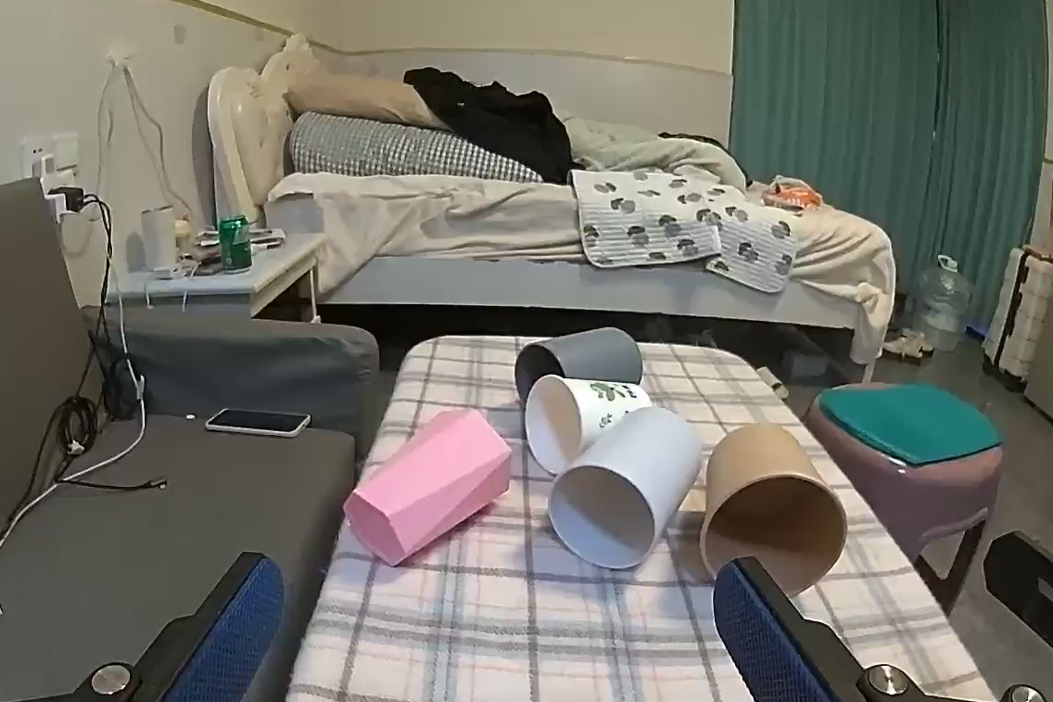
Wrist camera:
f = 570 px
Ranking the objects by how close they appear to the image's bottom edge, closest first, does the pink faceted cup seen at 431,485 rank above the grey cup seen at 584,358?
yes

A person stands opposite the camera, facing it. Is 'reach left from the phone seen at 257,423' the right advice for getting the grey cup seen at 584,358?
yes

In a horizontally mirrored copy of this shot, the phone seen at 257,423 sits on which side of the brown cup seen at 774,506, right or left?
right

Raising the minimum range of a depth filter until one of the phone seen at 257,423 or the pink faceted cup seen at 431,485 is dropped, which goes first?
the pink faceted cup

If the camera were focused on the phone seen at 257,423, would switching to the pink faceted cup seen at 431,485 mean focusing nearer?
yes

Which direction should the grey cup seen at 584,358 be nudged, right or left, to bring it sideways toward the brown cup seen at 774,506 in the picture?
right

